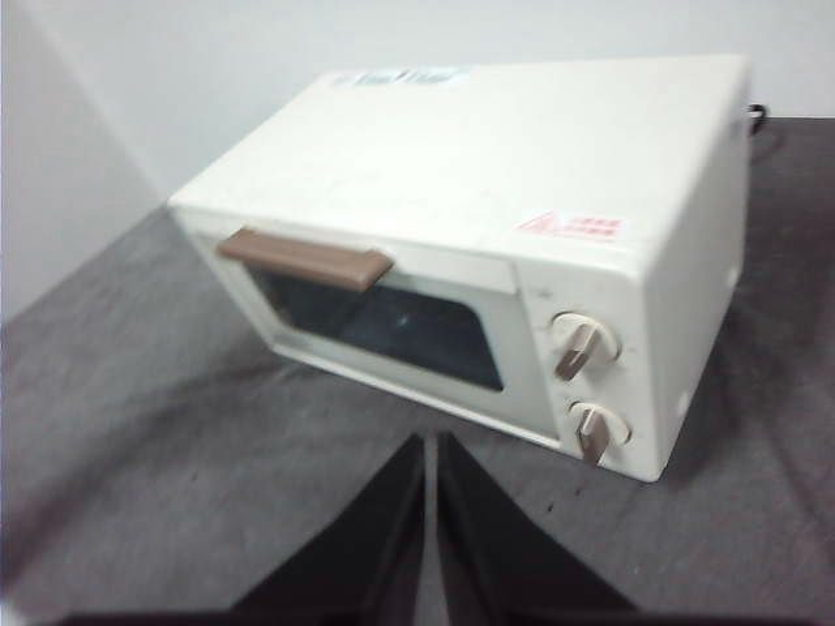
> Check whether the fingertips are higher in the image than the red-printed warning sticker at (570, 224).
no
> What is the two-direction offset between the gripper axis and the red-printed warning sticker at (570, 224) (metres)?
0.068 to the right, 0.008 up
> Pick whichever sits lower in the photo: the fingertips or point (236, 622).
point (236, 622)
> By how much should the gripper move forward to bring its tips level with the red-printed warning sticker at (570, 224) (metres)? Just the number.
0.176
